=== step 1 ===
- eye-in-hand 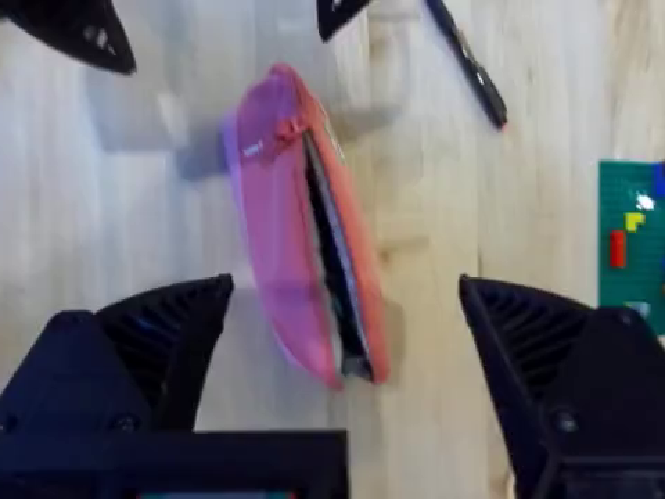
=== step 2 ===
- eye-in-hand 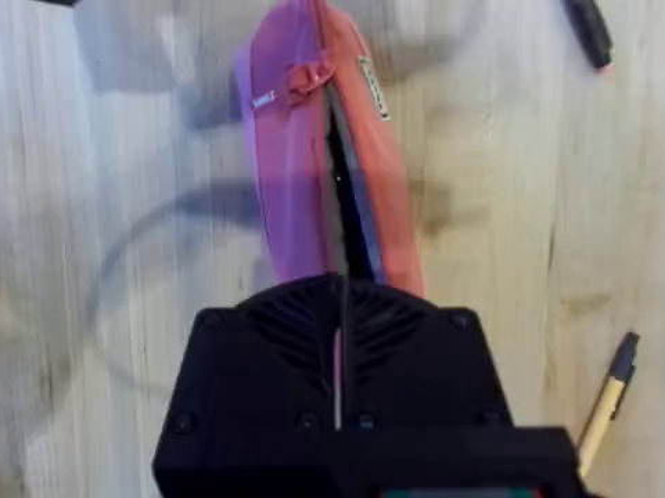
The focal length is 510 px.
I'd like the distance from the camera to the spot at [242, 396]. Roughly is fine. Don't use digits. Thirteen centimetres
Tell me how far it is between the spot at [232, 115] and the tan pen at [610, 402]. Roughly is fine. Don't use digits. Thirty-two centimetres
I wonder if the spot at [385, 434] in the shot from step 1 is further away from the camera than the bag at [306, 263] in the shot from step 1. Yes
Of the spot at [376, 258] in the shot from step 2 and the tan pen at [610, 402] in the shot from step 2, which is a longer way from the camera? The tan pen at [610, 402] in the shot from step 2
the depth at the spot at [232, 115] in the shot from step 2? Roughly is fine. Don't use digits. Thirty-one centimetres
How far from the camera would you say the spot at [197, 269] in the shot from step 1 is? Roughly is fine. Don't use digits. Thirty-eight centimetres
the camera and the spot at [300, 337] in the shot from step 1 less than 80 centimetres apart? Yes
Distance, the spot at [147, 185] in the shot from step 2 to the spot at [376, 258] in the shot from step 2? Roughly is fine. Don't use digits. Sixteen centimetres
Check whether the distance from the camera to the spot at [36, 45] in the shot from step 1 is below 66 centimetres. Yes
